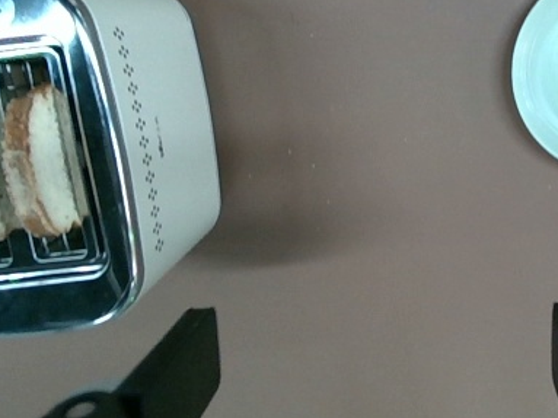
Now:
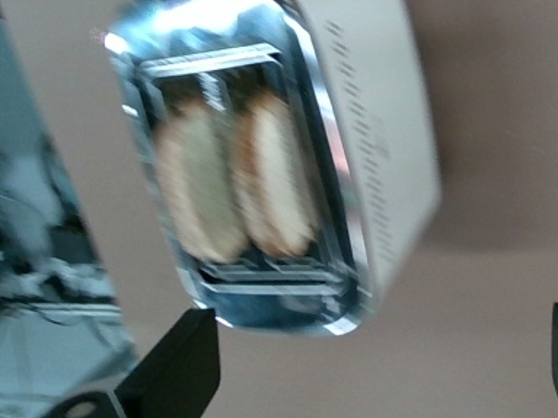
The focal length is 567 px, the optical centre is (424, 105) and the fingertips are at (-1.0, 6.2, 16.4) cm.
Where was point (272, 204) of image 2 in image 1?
[39, 181]
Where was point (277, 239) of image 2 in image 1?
[42, 215]
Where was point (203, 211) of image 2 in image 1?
out of view
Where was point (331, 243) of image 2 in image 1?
[97, 231]
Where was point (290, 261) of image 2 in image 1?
[51, 248]
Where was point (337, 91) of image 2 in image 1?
[115, 86]
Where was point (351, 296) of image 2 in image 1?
[116, 284]
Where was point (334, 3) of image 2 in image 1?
[119, 12]
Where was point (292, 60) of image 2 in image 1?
[71, 53]
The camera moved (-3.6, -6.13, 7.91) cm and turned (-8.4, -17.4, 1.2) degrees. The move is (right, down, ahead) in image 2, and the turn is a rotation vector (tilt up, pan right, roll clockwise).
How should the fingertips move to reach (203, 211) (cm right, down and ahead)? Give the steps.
Same point in image 1: out of view, so can't triangulate
Depth by eye ≈ 34.5 cm
Right of the camera = (x − centre x) × depth / focal length = (203 − 424) × 34.5 / 567 = -13.4 cm
Down from the camera = (y − centre y) × depth / focal length = (211 − 105) × 34.5 / 567 = 6.4 cm
From the fingertips = (right, down, depth) − fingertips = (-13.4, 6.4, 34.5) − (-1.0, 6.2, 16.4) = (-12.4, 0.2, 18.1) cm
Between the fingers? no
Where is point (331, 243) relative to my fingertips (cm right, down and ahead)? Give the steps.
Same point in image 1: (97, 231)
Lens distortion: small
Corrected for the turn = (97, 231) rotated by (8.4, 17.4, -1.2) degrees = (303, 141)
Parallax in y = 141 − 243 = -102 px
Pixels from centre = 141 − 105 = 36 px
Depth = (focal length × move down − pixels from centre × move ahead) / parallax = (567 × (-6.13) − 36 × 7.91) / (-102) = (-3475.71 − 284.76) / (-102) = -3760.47 / (-102) = 36.9 cm
Right of the camera = (x − centre x) × depth / focal length = (331 − 424) × 36.9 / 567 = -6.1 cm
Down from the camera = (y − centre y) × depth / focal length = (243 − 105) × 36.9 / 567 = 9.0 cm
From the fingertips = (right, down, depth) − fingertips = (-6.1, 9.0, 36.9) − (-1.0, 6.2, 16.4) = (-5.1, 2.8, 20.5) cm
Between the fingers? no
